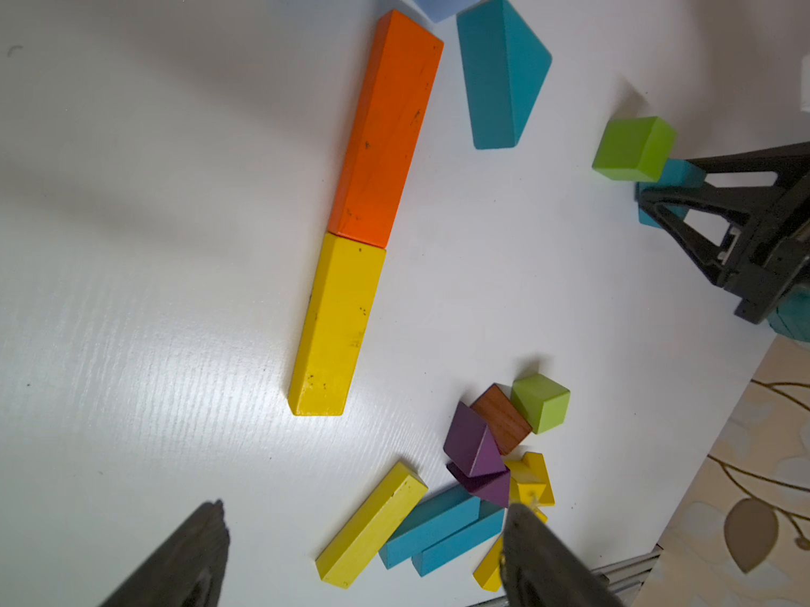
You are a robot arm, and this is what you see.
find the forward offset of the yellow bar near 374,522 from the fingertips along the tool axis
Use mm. ~98 mm
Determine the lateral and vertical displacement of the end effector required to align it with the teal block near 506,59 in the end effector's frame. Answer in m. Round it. right: 0.06 m / up: 0.11 m
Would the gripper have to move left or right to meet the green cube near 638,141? right
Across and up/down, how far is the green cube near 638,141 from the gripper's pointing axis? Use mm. right: 172 mm / up: 80 mm
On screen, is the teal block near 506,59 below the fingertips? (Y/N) N
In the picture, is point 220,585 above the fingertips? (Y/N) N
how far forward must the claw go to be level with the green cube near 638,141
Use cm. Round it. ~19 cm
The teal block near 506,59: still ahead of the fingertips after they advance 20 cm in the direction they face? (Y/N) N
